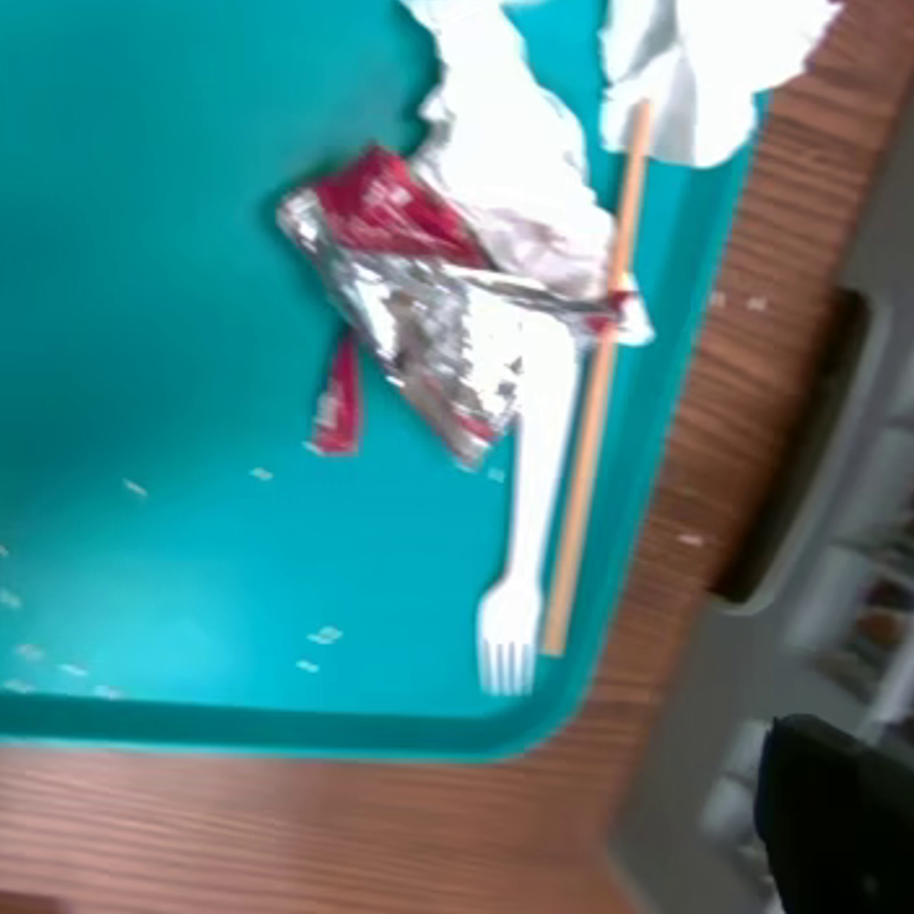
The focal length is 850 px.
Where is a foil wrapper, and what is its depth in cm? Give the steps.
Location: (437, 307)
Opposite edges: (322, 179), (524, 370)
Size in pixels = sqrt((524 - 322)**2 + (370 - 179)**2) = 278 px
True size ~ 10.4 cm
Depth = focal length * true size / size in pixels = 850 * 10.4 / 278 = 31.8 cm
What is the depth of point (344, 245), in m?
0.282
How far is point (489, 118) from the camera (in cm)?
29.2
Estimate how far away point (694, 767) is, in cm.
40.0
